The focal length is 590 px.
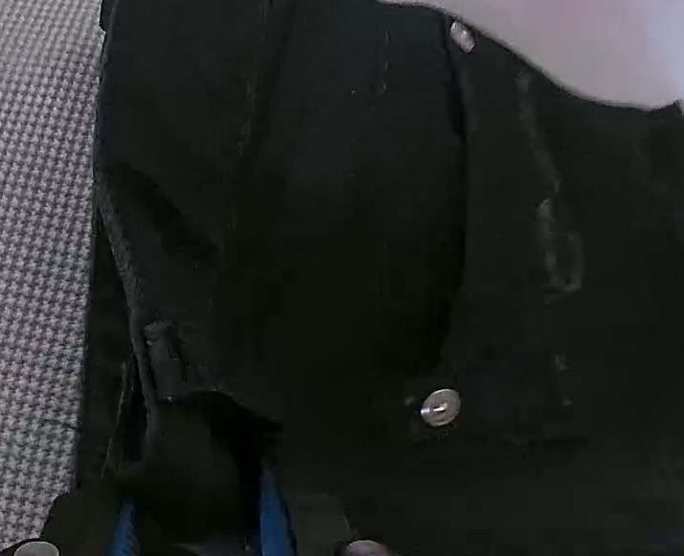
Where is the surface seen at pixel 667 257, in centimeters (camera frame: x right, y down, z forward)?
(13.4, -0.9, 21.6)

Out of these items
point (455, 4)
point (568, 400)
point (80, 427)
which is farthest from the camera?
point (455, 4)

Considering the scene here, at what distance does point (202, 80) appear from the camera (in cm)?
11.5

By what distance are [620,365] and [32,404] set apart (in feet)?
0.573

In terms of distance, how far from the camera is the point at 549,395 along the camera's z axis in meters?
0.158

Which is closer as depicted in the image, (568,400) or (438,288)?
(438,288)

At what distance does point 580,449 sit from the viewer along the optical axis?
0.161m

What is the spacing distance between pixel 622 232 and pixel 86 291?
0.586 feet

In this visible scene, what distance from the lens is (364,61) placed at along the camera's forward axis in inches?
5.61

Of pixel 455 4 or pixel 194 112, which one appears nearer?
pixel 194 112

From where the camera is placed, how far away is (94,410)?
11.6 cm

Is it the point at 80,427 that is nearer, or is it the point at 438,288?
the point at 80,427

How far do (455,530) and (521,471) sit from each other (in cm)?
2.6

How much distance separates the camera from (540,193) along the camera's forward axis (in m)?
0.172

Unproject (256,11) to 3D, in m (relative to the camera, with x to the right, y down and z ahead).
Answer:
(-0.018, -0.062, 0.129)

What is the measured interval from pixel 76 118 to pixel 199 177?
6.1 centimetres

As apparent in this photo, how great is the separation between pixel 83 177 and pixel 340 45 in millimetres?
74

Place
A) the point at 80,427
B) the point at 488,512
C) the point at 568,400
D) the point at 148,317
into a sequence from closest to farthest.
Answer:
1. the point at 148,317
2. the point at 80,427
3. the point at 488,512
4. the point at 568,400

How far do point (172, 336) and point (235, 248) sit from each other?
2.5 cm

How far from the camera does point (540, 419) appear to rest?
0.154 metres

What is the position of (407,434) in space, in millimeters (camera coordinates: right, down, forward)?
(16, 35, 130)

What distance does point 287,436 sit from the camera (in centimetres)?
11.4

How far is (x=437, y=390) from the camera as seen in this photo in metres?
0.134
